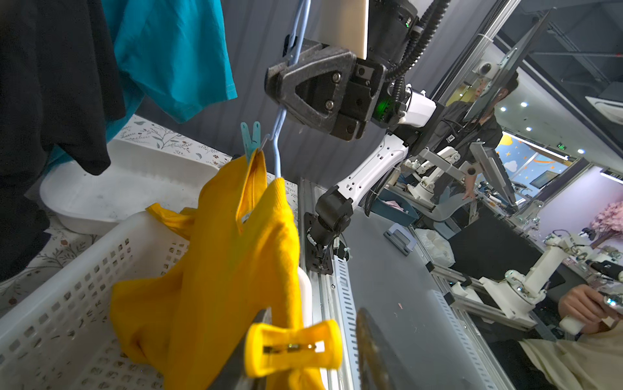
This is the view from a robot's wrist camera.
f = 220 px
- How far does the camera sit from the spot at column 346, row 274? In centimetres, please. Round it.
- ~55 centimetres
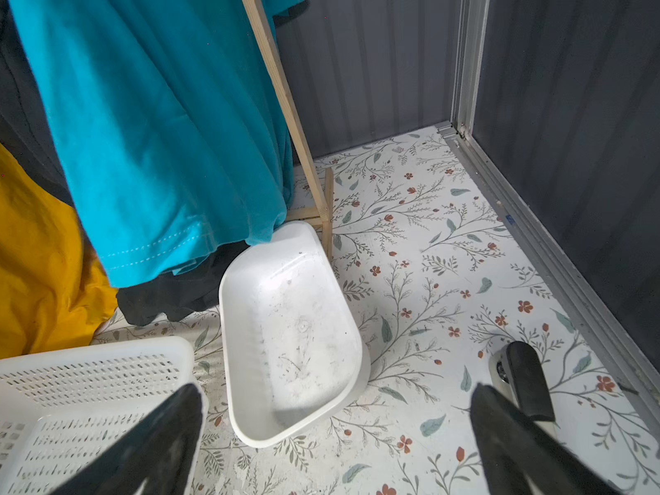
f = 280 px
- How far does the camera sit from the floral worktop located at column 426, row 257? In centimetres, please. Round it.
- ~43 centimetres
